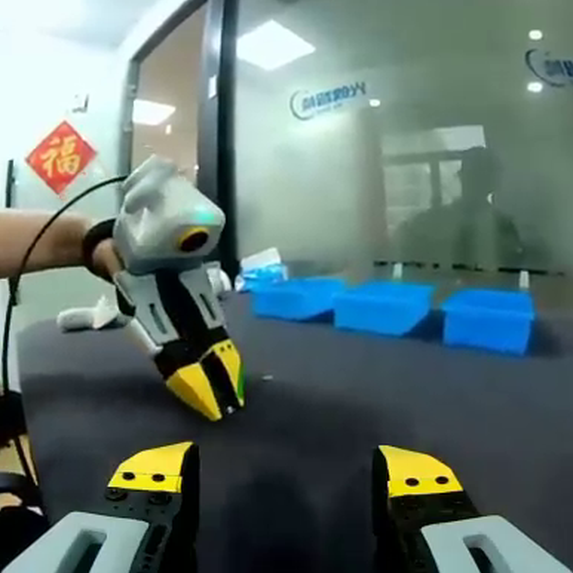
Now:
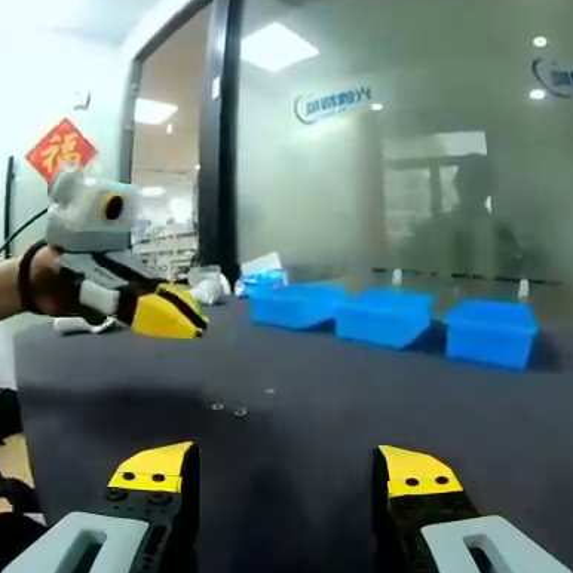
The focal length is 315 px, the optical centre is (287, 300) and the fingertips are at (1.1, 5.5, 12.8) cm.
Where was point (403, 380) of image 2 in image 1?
[401, 368]
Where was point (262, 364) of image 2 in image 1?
[262, 355]
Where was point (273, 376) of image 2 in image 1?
[273, 365]
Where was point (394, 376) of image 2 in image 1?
[393, 364]
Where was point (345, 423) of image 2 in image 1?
[344, 415]
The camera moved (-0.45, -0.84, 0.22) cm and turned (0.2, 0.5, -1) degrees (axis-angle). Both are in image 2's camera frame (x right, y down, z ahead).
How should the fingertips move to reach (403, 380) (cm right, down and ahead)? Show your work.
Same point in image 1: (401, 368)
Lens distortion: small
With the camera's turn undone = (401, 368) rotated by (-0.2, -0.5, 1) degrees = (397, 371)
Shift in y = 371 - 380 = -9 px, too small to triangulate
Depth by eye ≈ 30.3 cm
Right of the camera ≈ 11.9 cm
Down from the camera ≈ 8.3 cm
Offset = (right, down, depth) - fingertips = (11.9, 8.3, 30.3) - (1.1, 5.5, 12.8) = (10.8, 2.8, 17.5) cm
Between the fingers? no
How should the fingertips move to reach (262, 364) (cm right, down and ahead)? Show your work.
Same point in image 1: (262, 355)
Lens distortion: small
With the camera's turn undone = (262, 355) rotated by (-0.2, -0.5, 1) degrees = (258, 356)
Shift in y = 356 - 364 = -8 px, too small to triangulate
Depth by eye ≈ 36.5 cm
Right of the camera = (x - centre x) * depth / focal length = (262 - 287) * 36.5 / 315 = -2.9 cm
Down from the camera = (y - centre y) * depth / focal length = (364 - 300) * 36.5 / 315 = 7.4 cm
Offset = (right, down, depth) - fingertips = (-2.9, 7.4, 36.5) - (1.1, 5.5, 12.8) = (-4.0, 1.9, 23.7) cm
Between the fingers? no
